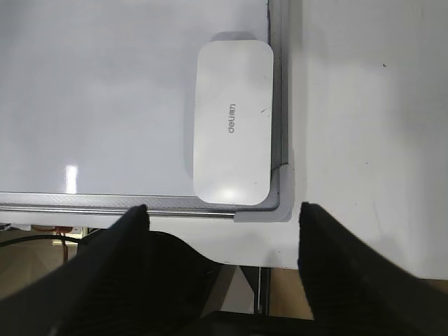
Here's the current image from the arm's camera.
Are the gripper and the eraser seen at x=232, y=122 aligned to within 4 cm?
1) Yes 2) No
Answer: 1) Yes
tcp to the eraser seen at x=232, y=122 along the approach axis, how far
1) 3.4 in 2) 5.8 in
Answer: 2) 5.8 in
